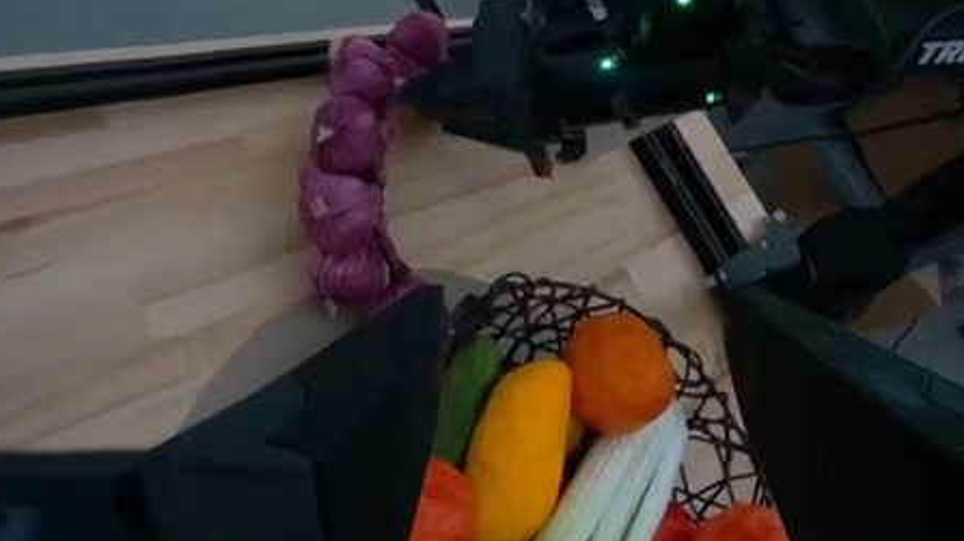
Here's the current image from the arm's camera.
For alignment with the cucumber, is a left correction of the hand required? yes
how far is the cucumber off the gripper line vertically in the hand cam 0.190 m down
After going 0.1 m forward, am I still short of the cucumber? yes
